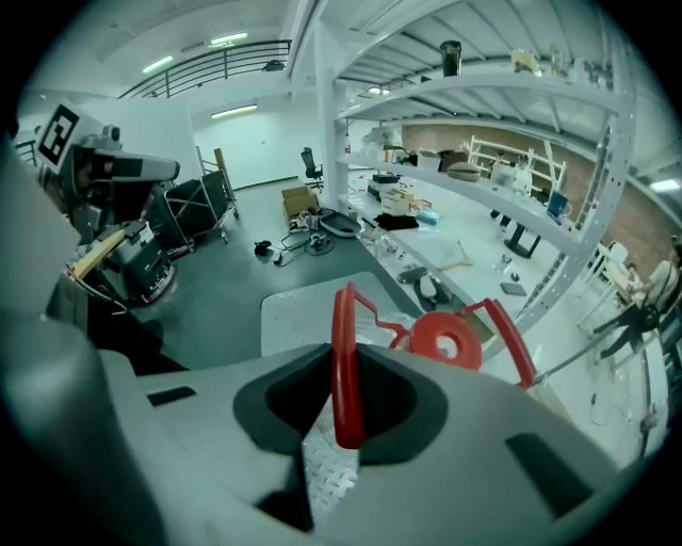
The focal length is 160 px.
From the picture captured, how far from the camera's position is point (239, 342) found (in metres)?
0.788

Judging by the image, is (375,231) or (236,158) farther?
(236,158)

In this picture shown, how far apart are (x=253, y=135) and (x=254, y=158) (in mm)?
672

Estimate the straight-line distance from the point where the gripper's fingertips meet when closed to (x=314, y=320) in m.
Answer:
0.634

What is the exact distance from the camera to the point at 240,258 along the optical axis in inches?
56.00

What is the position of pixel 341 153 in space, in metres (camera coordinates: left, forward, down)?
(0.011, 1.520, -1.220)

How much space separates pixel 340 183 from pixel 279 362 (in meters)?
1.960

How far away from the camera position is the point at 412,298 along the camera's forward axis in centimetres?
113.2

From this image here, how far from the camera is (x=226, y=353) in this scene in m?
0.733

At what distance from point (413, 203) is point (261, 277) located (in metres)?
1.433

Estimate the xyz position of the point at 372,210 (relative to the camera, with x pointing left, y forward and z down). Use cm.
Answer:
(-26.2, 135.1, -48.9)

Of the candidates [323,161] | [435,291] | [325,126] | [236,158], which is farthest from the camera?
[236,158]

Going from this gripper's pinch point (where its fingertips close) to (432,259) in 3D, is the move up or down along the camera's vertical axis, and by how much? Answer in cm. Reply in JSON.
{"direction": "up", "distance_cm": 8.9}

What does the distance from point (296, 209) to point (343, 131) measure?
1.036m

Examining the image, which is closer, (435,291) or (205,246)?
(435,291)

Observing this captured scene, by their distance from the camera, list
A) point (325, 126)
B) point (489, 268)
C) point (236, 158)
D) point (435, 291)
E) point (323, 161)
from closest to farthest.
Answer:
point (489, 268) → point (435, 291) → point (325, 126) → point (323, 161) → point (236, 158)

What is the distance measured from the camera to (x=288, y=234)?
1729mm

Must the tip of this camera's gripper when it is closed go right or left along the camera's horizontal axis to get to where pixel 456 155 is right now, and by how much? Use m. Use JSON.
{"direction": "right", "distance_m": 0.584}

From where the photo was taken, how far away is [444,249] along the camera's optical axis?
0.873m

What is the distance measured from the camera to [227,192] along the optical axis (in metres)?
2.399

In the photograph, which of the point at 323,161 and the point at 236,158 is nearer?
the point at 323,161

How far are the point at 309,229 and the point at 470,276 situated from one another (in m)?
1.538

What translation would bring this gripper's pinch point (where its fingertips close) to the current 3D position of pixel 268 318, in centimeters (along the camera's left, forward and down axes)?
(35.0, 60.2, 19.6)

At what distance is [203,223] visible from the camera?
1.493 metres

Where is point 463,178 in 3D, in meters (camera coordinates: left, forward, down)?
(-0.486, 0.510, -0.354)

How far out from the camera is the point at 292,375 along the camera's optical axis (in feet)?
0.208

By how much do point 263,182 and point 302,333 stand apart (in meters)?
5.367
